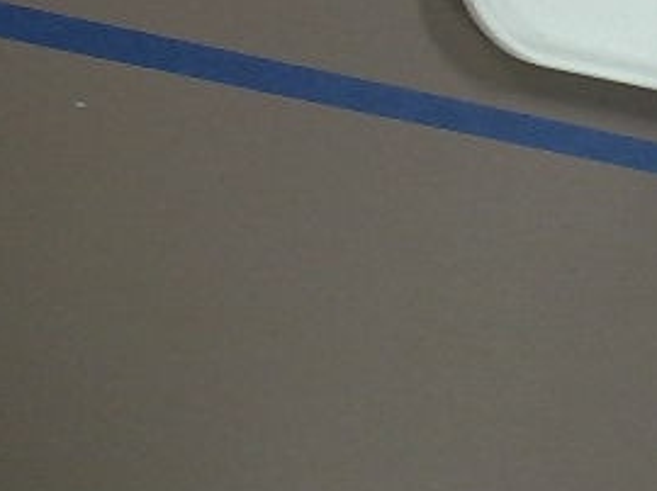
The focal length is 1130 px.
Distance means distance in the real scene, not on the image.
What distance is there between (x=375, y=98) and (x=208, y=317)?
0.276 ft

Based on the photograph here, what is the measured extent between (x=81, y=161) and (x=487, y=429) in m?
0.152

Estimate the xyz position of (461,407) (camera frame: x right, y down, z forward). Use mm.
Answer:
(41, 51, 360)

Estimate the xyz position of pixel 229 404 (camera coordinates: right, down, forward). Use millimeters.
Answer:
(-30, 48, 339)

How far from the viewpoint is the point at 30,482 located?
323mm

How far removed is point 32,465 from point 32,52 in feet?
0.389

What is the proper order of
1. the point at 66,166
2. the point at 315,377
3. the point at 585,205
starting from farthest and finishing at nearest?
the point at 585,205 → the point at 315,377 → the point at 66,166

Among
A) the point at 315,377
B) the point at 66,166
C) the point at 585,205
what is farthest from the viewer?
the point at 585,205

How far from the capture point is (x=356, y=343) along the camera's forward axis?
1.148 ft

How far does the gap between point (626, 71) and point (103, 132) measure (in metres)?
0.163

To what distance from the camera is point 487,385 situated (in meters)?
0.363

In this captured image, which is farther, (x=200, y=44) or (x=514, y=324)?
(x=514, y=324)

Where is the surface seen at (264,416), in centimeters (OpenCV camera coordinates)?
(-2.0, 5.2, 34.2)

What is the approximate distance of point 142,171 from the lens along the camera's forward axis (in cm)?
32.8

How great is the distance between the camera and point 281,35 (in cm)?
33.8

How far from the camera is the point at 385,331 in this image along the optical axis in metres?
0.352

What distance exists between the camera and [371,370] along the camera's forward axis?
352mm

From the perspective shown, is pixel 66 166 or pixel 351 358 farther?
pixel 351 358

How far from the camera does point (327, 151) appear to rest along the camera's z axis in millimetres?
344

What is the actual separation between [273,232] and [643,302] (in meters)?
0.127

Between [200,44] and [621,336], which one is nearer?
[200,44]

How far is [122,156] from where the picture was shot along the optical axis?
327 mm

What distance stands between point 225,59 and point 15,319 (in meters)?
0.097
